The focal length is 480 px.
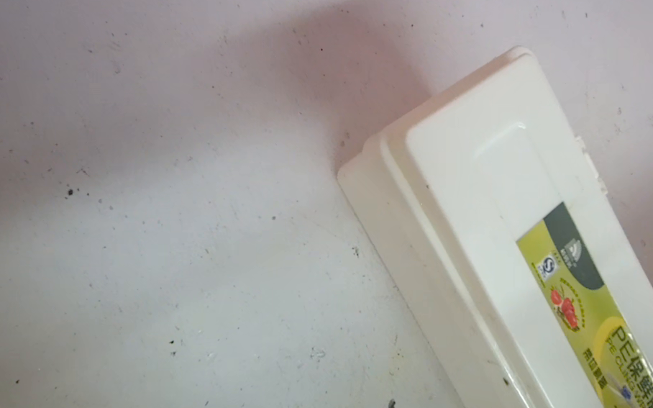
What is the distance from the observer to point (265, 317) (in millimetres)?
238

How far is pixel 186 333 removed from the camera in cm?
22.7

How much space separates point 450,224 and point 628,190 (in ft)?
0.786

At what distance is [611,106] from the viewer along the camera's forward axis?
1.114ft

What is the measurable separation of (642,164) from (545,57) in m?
0.116

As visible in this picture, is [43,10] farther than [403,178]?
Yes

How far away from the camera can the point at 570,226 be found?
0.643 ft

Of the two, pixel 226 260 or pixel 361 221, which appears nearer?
pixel 226 260

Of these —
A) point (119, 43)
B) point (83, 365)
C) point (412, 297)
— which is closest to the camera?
point (83, 365)

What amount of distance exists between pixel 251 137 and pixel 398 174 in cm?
9.3

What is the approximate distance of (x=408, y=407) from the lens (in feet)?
0.836

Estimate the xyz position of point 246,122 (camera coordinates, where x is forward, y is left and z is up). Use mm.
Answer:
(247, 38, 38)

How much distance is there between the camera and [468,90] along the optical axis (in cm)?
18.6

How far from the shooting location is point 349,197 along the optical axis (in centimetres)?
25.6

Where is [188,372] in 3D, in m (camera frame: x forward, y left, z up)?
(0.225, 0.058, -0.068)

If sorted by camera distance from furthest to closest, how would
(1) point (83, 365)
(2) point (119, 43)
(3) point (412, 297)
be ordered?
(3) point (412, 297)
(2) point (119, 43)
(1) point (83, 365)

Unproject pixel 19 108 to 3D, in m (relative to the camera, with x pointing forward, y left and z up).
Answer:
(0.218, 0.123, 0.037)

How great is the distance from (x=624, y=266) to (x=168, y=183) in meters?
0.211

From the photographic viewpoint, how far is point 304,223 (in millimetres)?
250

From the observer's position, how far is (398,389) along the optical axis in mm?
254

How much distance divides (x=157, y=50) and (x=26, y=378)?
0.454 feet

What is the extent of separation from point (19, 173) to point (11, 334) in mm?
59
